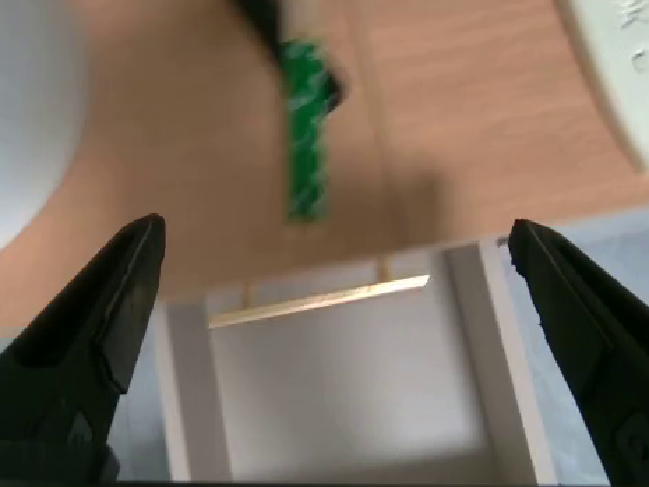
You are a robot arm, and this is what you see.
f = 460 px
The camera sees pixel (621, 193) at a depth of 18.3 centimeters.
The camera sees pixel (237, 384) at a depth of 58.1 centimeters.
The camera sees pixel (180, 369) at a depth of 45.2 centimeters.
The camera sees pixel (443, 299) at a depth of 57.8 centimeters.
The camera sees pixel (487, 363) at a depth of 51.7 centimeters.
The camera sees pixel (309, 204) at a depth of 17.1 centimeters.
